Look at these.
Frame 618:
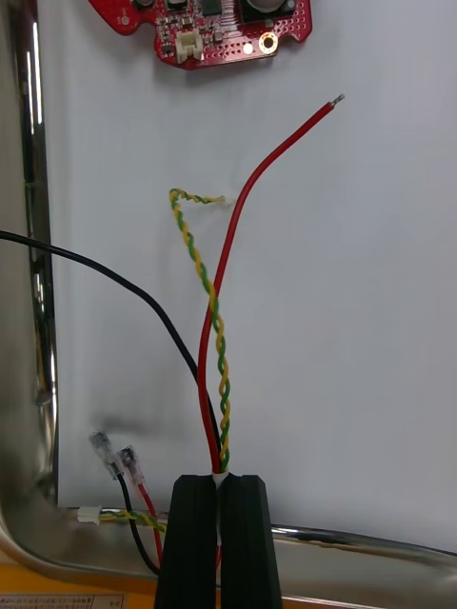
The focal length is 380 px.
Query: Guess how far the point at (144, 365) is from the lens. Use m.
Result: Around 0.164 m
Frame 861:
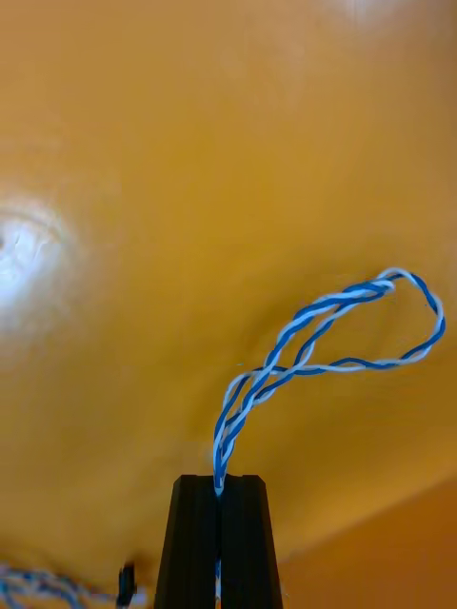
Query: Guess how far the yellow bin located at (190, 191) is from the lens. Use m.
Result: Around 0.092 m
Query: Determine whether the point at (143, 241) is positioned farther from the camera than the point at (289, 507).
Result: No
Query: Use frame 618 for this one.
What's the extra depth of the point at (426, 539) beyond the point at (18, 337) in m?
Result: Around 0.024 m
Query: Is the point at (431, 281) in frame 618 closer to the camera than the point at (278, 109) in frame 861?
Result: No
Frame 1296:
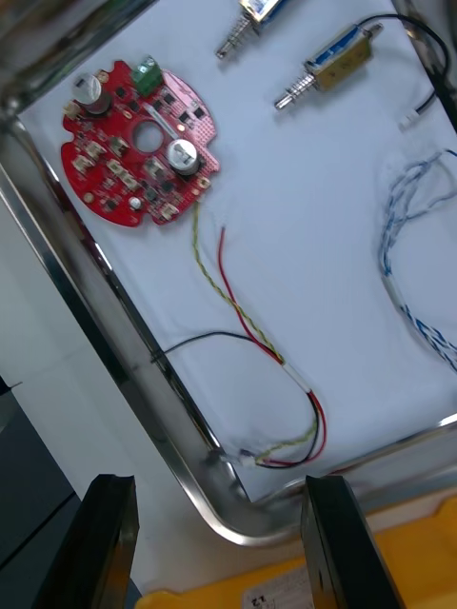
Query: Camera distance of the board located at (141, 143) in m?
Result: Around 0.219 m
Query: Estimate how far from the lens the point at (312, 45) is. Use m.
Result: Around 0.198 m
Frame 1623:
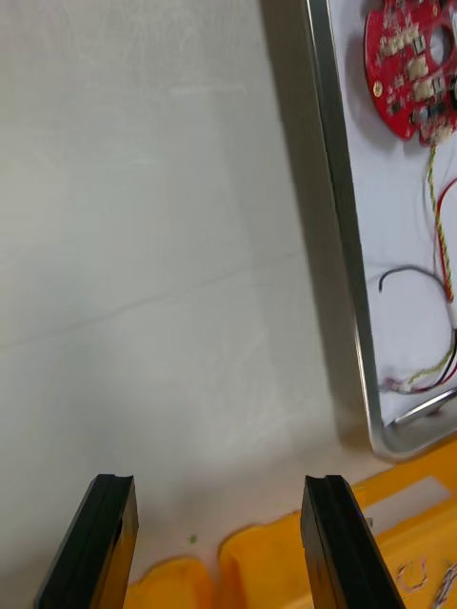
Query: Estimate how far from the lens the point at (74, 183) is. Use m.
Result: Around 0.175 m
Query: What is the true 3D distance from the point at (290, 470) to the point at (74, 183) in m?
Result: Around 0.243 m
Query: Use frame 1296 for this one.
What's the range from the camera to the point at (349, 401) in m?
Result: Around 0.235 m
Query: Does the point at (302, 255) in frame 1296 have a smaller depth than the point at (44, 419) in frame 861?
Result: No
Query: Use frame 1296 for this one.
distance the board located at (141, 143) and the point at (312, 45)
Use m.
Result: Around 0.107 m
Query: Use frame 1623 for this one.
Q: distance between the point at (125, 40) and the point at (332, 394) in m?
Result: Around 0.242 m
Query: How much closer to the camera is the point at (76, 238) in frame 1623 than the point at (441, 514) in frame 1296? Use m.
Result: 0.058 m
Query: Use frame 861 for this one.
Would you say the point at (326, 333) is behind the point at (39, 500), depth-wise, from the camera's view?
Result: No
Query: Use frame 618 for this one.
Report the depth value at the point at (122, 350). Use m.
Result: Around 0.163 m
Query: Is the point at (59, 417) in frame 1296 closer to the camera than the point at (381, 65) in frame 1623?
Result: No
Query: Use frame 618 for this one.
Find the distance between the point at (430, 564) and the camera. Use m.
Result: Around 0.169 m
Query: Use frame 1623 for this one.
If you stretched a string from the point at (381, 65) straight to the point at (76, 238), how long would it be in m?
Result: Around 0.181 m
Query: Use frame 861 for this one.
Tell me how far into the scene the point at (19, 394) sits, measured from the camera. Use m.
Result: Around 0.113 m
